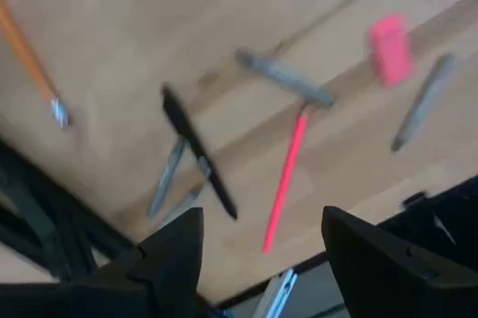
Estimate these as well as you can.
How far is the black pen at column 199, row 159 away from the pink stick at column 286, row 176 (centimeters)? ~8.2 centimetres
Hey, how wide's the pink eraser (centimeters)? 2.9 centimetres wide.
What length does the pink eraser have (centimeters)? Best guess, 5.2 centimetres.
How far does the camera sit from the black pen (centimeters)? Close to 25.7 centimetres.
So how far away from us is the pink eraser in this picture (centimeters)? Depth: 22.4 centimetres.
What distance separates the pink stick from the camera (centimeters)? Looks like 27.9 centimetres.
